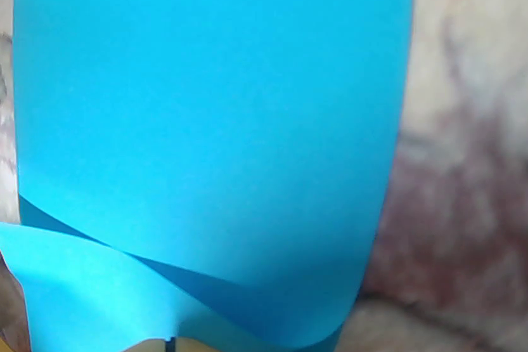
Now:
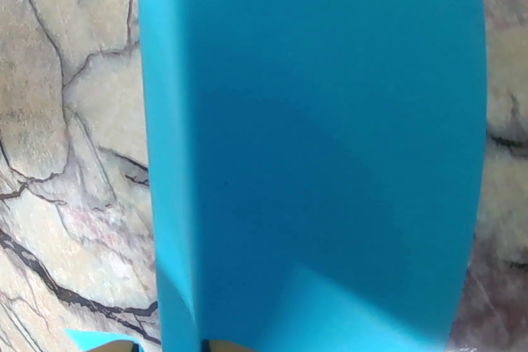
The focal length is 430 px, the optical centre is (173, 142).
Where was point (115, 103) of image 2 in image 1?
out of view
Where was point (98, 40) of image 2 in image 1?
out of view
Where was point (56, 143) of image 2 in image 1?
out of view
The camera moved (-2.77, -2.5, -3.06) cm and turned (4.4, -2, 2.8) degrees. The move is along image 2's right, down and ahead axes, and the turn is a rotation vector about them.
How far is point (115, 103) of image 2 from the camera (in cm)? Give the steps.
Match in image 1: out of view, so can't triangulate
Depth: about 15.6 cm
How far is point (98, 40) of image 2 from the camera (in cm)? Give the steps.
Match in image 1: out of view, so can't triangulate
Depth: about 15.9 cm
